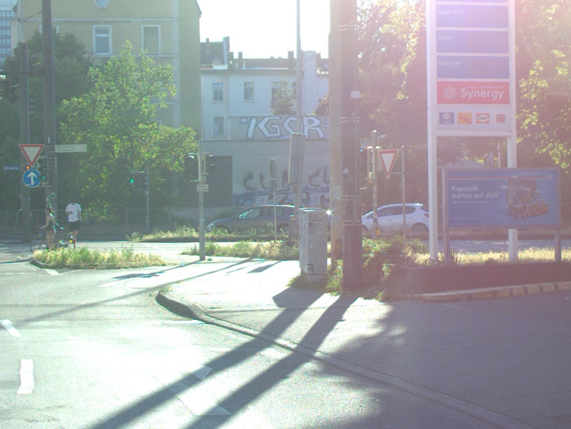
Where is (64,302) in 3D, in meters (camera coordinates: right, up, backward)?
(-3.85, -1.53, -25.96)

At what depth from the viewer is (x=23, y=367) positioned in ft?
50.0

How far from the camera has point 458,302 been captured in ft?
68.9

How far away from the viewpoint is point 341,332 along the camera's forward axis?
18656 mm

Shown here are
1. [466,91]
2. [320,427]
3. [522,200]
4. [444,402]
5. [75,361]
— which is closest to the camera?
[320,427]

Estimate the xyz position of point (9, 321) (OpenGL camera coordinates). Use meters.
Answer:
(-4.07, -1.56, -21.99)

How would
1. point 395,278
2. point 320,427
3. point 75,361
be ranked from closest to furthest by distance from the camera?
point 320,427, point 75,361, point 395,278

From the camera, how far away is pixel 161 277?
34289mm

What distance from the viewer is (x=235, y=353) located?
1690cm

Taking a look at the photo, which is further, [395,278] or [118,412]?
[395,278]

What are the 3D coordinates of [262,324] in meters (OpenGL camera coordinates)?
(-0.31, -1.52, -20.80)

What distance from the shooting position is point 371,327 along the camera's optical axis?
738 inches

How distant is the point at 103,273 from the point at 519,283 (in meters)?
15.8

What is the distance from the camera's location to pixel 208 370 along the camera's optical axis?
49.1 ft

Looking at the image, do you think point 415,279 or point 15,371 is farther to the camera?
point 415,279

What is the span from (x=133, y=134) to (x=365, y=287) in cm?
5303

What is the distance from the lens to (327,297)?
2421 centimetres

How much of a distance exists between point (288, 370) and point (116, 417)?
4.10 meters

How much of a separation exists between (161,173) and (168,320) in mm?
54721

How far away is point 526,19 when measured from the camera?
97.0ft

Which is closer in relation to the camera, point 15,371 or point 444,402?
point 444,402

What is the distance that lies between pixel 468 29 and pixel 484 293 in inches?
373

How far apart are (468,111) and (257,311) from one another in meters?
8.68
